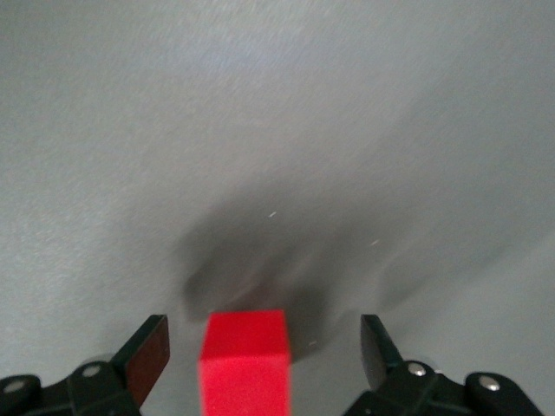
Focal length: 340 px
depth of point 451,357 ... 171 millimetres
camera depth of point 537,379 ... 177 millimetres
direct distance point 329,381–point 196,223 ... 104 millimetres
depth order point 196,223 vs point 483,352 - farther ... Point 483,352
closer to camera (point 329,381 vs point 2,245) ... Point 2,245
